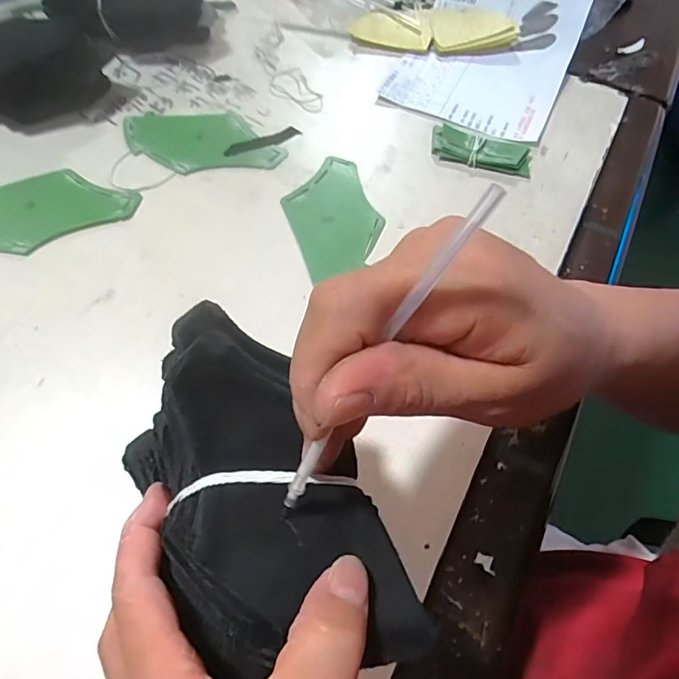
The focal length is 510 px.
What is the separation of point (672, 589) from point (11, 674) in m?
0.29

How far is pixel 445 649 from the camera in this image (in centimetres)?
24.9

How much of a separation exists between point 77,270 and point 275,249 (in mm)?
134

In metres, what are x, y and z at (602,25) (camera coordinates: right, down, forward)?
(0.254, -0.303, 0.493)

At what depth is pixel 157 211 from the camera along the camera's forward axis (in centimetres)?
37.9

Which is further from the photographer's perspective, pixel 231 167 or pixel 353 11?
pixel 353 11

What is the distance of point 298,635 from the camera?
14.6cm

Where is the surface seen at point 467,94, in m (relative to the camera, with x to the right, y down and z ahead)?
(0.114, -0.218, 0.455)

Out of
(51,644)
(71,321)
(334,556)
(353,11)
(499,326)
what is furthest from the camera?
(353,11)

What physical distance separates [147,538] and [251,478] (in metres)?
0.05

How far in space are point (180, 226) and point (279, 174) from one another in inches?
3.52

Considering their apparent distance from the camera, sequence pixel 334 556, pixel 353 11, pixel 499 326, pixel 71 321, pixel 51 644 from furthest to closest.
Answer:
pixel 353 11, pixel 71 321, pixel 51 644, pixel 334 556, pixel 499 326

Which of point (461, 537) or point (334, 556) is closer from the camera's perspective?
point (334, 556)

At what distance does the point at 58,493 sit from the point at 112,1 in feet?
1.39

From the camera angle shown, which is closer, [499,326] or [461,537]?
[499,326]

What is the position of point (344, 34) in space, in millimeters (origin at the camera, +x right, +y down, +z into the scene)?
(5, -296, 496)

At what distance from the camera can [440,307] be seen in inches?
5.58

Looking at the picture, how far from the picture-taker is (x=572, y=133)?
1.433 ft

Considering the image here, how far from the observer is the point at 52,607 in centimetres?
25.1

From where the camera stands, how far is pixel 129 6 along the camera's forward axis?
0.46m

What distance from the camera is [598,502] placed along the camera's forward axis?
1.796 feet

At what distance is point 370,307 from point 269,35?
0.45 metres

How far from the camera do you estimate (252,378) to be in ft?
0.67
